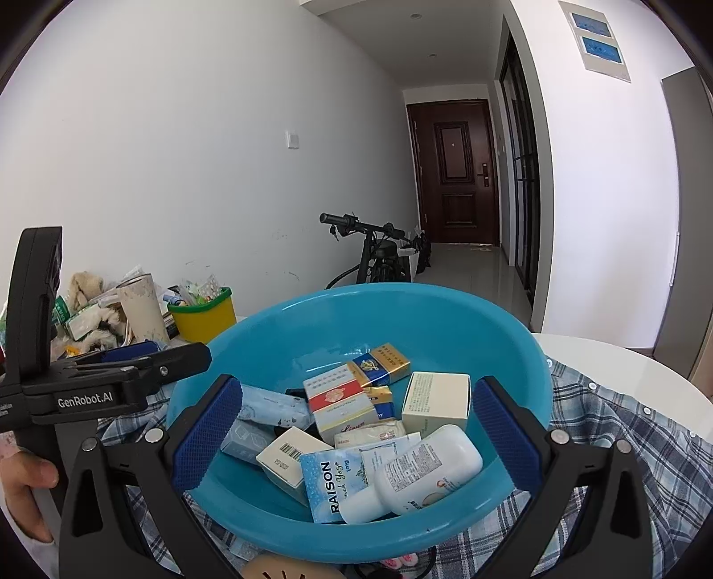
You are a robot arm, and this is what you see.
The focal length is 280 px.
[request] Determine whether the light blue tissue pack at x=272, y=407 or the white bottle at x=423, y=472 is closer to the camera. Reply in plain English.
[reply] Comparing the light blue tissue pack at x=272, y=407 with the white bottle at x=423, y=472, the nearer to the camera is the white bottle.
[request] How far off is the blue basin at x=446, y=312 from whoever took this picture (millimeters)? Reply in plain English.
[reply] In camera coordinates, the blue basin at x=446, y=312 has a depth of 323 millimeters.
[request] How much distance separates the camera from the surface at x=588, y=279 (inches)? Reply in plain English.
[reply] The z-distance from the camera to the surface at x=588, y=279 is 42.1 inches.
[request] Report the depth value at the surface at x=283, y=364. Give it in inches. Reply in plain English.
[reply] Looking through the camera, the surface at x=283, y=364 is about 14.0 inches away.
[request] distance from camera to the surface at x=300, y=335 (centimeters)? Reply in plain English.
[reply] The surface at x=300, y=335 appears at a camera distance of 37.4 centimeters.
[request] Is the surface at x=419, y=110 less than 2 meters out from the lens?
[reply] no
